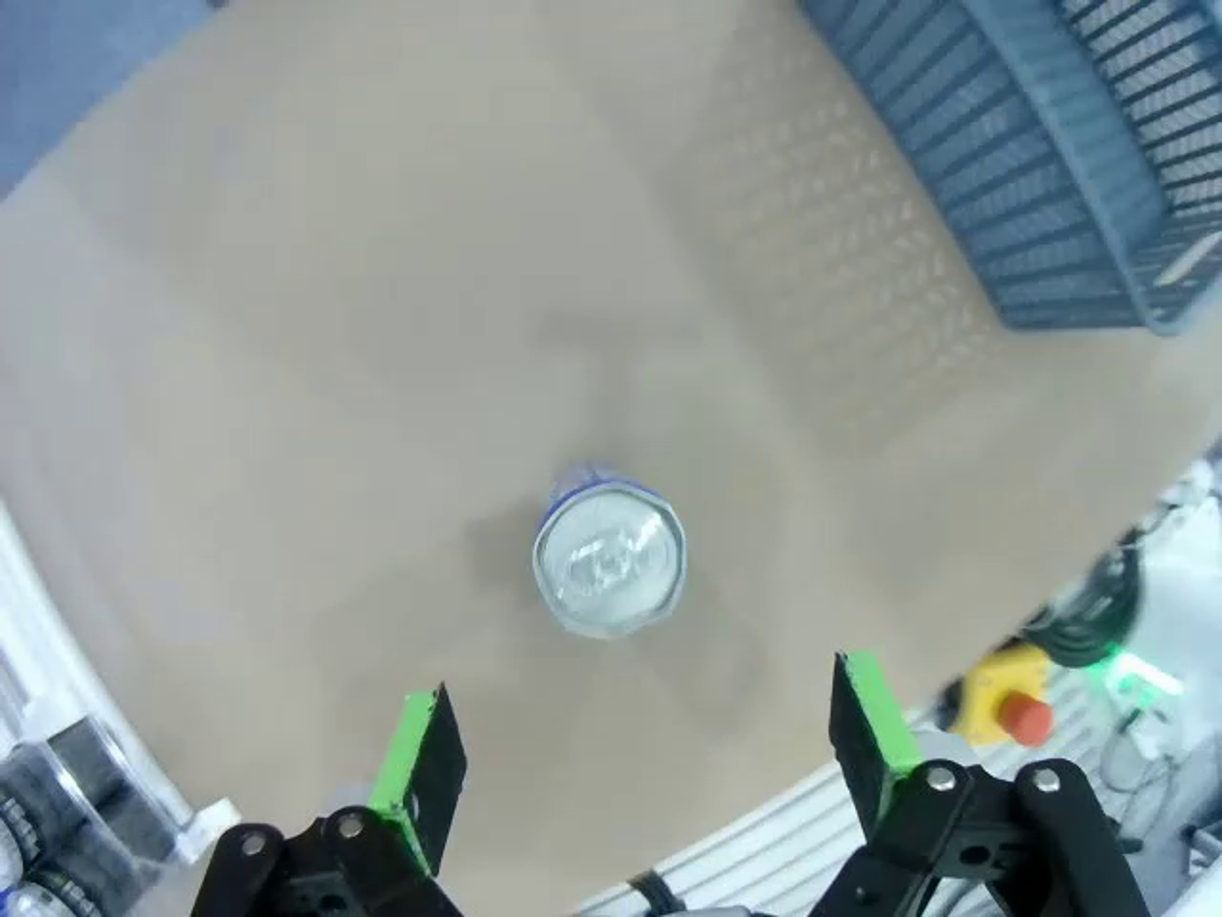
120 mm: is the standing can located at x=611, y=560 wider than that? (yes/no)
no
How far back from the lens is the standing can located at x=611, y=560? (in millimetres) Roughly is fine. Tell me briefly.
Around 225 mm.
